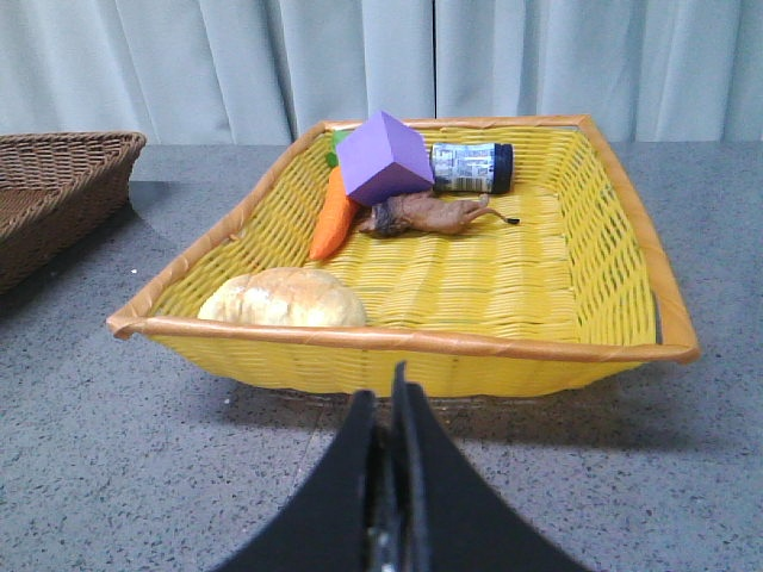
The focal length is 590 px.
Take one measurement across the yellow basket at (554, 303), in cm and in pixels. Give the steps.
Real size ~ 29.5 cm
Opposite edges: (167, 265), (664, 252)
Size in the image = sqrt((664 - 167)**2 + (265 - 252)**2) = 497 px
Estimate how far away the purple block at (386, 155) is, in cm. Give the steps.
Real size ~ 7.8 cm
Opposite edges: (342, 168), (424, 144)
Size in the image = sqrt((424 - 342)**2 + (168 - 144)**2) = 85 px
Distance = focal length * real size / size in the image = 590 * 7.8 / 85 = 54.1 cm
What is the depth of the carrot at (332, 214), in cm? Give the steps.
Real size ~ 2.8 cm
Opposite edges: (320, 211), (351, 220)
Size in the image = sqrt((351 - 320)**2 + (220 - 211)**2) = 32 px
Distance = focal length * real size / size in the image = 590 * 2.8 / 32 = 51.6 cm
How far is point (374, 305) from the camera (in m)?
0.43
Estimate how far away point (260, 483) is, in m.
0.31
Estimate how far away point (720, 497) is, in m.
0.28
